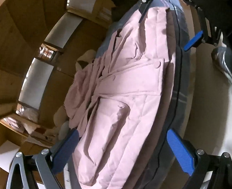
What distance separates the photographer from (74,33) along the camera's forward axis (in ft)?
4.944

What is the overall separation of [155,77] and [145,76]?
0.083ft

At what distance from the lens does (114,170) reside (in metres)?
0.152

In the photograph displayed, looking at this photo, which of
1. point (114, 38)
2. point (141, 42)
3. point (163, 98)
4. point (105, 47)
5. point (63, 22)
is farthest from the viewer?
point (63, 22)

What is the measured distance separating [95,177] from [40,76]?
169.7 cm

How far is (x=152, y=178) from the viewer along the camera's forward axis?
6.61 inches

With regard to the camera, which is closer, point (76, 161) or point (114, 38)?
point (76, 161)

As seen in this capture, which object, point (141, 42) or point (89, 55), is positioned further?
point (89, 55)

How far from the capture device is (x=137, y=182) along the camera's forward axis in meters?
0.159

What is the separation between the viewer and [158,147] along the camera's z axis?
0.177 meters

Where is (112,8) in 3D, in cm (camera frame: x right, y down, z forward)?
(-6.4, -110.1, 106.8)

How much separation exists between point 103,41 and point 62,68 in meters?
0.725

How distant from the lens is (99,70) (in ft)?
1.723

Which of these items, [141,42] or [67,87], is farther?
[67,87]

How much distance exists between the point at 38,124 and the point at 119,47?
1580mm

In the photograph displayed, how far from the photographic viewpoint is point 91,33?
1.615 meters

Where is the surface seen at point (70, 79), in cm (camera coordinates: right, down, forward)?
(-67.5, -22.5, 148.9)

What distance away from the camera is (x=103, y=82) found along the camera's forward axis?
38.1 cm

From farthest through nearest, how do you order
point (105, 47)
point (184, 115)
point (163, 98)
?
point (105, 47), point (184, 115), point (163, 98)

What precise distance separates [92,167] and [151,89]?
0.593 feet

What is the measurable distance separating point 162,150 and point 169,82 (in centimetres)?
13.3

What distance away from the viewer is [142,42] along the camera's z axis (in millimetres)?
227

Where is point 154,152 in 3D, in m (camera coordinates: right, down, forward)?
(0.071, 0.110, 0.174)
